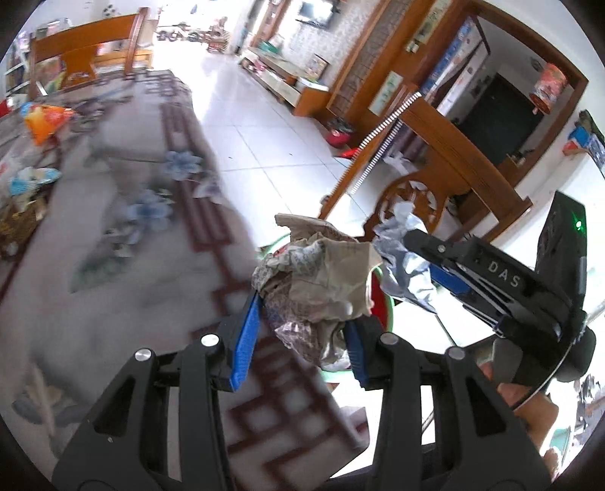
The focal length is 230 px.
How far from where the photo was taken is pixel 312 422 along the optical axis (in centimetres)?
15.0

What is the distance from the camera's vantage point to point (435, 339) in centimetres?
123.8

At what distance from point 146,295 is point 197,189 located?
0.143 m

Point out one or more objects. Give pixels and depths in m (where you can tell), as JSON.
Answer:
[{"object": "orange snack bag", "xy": [45, 121]}, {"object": "blue-white wrapper", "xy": [30, 181]}, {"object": "silver wrapper", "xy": [405, 264], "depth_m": 0.170}, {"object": "floral cloth", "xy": [132, 227], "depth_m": 0.198}]

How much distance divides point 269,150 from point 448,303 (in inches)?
69.98

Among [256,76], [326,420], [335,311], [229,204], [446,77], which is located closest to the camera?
[335,311]

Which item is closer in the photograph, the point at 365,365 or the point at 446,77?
the point at 365,365

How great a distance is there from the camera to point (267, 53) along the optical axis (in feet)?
8.716

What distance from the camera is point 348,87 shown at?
2.046 metres

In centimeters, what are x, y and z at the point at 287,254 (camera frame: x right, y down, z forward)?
(-0.6, 0.8, 10.5)

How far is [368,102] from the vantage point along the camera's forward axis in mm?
1994

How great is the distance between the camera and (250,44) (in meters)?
3.040

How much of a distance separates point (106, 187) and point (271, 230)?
1.066m

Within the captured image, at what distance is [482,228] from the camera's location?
1.491 meters

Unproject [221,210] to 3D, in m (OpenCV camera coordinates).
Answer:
(-0.090, -0.031, 0.255)

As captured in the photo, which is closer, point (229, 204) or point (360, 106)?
point (229, 204)

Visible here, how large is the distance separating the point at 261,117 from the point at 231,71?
1.640m

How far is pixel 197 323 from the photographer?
0.174 metres
